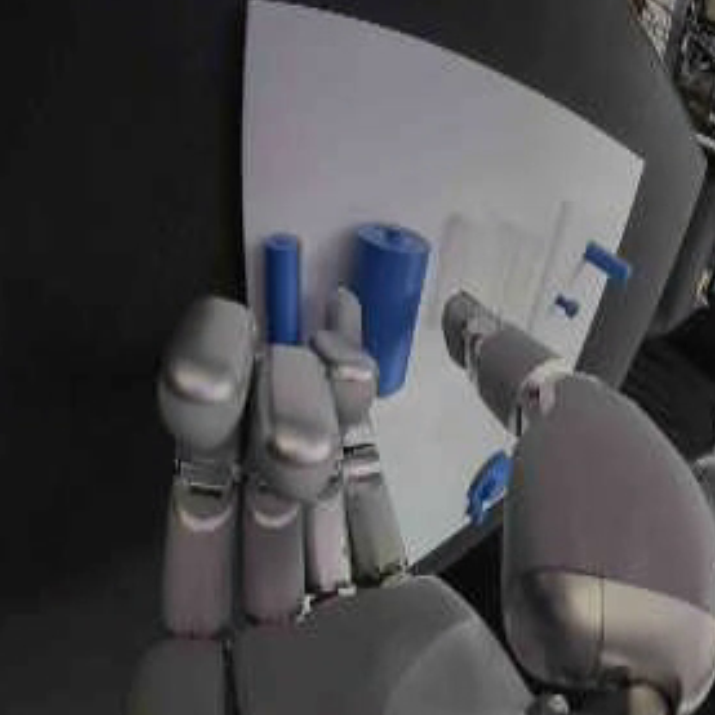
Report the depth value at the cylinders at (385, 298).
about 5.8 inches

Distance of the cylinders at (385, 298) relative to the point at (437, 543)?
about 12.5 inches

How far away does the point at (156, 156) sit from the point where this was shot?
about 4.1 inches

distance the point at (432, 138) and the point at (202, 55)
about 4.0 inches

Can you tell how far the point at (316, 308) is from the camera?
about 6.3 inches

